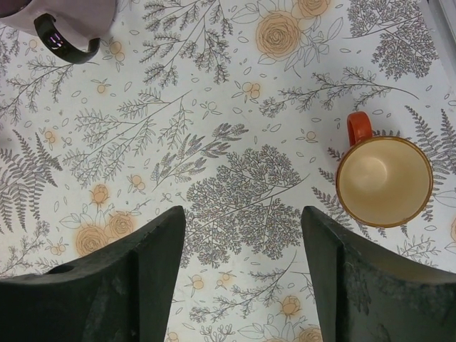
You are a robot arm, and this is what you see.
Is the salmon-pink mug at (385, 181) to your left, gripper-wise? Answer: no
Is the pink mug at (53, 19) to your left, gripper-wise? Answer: yes
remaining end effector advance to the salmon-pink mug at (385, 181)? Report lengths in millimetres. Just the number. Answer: 80
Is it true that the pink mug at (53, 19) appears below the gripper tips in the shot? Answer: no
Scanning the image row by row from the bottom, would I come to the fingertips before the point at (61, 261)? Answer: no
